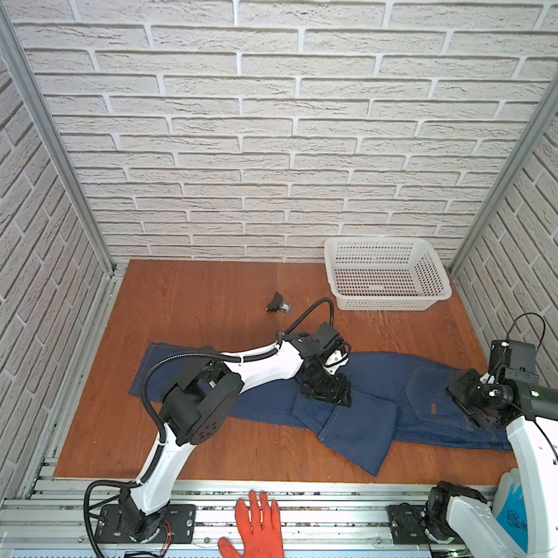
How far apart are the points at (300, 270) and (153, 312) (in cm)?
50.5
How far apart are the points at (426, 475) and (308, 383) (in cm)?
34.8
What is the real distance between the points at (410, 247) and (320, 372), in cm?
65.1
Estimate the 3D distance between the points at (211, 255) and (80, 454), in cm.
70.4
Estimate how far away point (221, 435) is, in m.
0.881
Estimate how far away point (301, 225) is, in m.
1.162
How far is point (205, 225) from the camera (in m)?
1.159
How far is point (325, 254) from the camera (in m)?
1.149
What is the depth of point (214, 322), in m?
1.092
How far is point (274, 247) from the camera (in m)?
1.226
